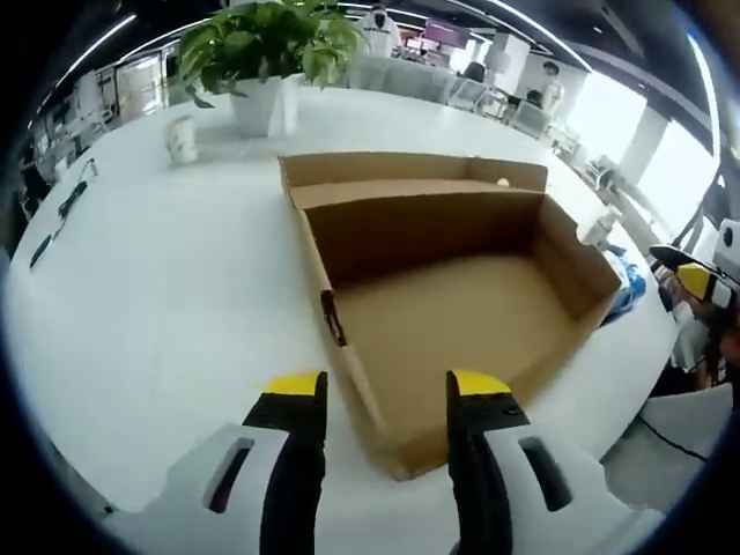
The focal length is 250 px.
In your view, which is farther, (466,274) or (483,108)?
(483,108)

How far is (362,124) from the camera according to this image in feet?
1.637

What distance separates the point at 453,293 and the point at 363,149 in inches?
12.18

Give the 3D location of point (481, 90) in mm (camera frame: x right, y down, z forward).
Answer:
(1204, -2109, 2163)

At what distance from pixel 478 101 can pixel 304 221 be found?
3191mm

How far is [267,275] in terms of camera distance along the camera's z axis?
0.211 meters

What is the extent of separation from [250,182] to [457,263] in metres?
0.293

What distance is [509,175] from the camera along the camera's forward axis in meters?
0.298

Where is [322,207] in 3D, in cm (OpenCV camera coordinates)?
(-3.9, -4.1, 15.7)

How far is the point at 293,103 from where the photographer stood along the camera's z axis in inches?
15.39

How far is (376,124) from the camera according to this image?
515 millimetres

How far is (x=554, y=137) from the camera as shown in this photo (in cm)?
301.6

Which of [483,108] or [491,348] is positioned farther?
[483,108]

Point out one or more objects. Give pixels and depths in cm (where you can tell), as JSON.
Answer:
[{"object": "shoe box", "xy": [451, 312], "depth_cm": 21.7}, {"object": "plant", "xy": [271, 52]}]

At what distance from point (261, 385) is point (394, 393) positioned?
99 millimetres

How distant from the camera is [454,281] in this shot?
0.241m

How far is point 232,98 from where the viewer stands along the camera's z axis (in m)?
0.315

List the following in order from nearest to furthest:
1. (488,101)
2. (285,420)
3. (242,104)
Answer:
(285,420)
(242,104)
(488,101)
